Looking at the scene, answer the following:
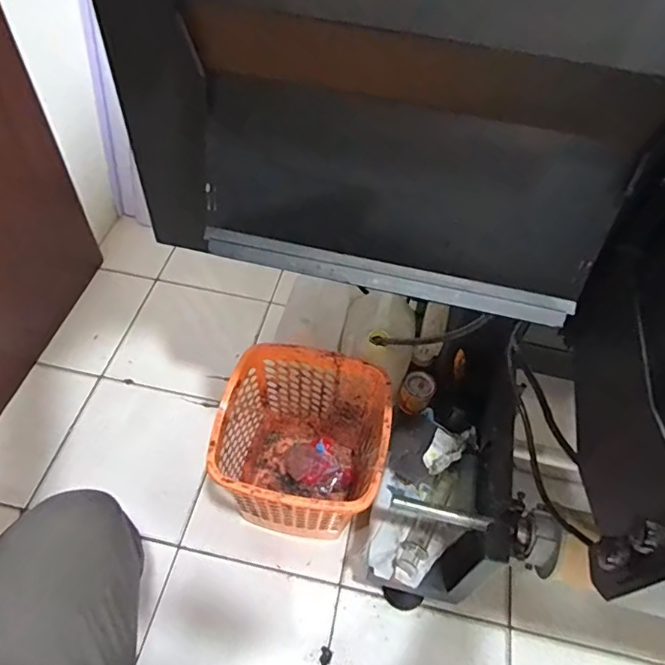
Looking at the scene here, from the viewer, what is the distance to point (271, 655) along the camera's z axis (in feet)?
2.826

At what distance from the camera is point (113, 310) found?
1.272 m

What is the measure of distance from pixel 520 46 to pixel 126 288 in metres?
1.171

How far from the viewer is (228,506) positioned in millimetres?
1003

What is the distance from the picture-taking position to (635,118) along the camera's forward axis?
370 mm

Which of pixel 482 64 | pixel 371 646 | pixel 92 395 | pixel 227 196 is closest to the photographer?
pixel 482 64

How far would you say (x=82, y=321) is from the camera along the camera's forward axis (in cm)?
124.2

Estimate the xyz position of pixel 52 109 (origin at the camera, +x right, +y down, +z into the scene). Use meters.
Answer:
(-0.553, -0.441, 1.030)

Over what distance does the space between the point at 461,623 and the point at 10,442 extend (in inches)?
36.54

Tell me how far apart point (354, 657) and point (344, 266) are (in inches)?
27.96

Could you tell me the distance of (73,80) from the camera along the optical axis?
1.034 metres

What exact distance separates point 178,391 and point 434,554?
2.130ft

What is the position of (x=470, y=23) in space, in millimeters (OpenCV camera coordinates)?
(90, -201, 340)

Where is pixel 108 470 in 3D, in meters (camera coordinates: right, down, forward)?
(-0.443, 0.272, 1.029)

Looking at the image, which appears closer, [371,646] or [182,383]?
[371,646]

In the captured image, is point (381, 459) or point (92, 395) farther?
point (92, 395)

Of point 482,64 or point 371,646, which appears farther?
point 371,646

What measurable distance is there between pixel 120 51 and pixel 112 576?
0.557 metres

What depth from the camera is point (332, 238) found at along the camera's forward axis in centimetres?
49.8

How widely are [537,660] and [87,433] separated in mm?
943

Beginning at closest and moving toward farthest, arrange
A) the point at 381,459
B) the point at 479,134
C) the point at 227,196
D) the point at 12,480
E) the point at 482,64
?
the point at 482,64 < the point at 479,134 < the point at 227,196 < the point at 381,459 < the point at 12,480

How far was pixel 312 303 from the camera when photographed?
0.953 metres

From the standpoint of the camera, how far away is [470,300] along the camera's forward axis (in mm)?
479
